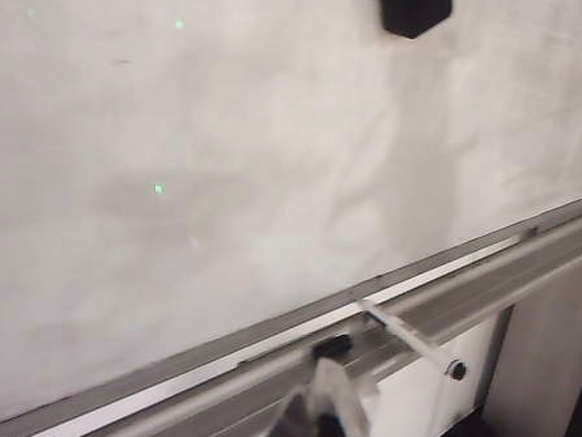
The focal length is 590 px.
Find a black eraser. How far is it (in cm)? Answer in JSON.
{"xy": [335, 347], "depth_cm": 50.9}
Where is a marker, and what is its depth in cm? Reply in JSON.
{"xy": [430, 351], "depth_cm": 50.5}
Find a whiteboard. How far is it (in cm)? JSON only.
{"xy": [192, 141], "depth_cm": 35.5}
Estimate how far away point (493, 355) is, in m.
1.619
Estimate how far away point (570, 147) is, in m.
0.767
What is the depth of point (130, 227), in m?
0.350
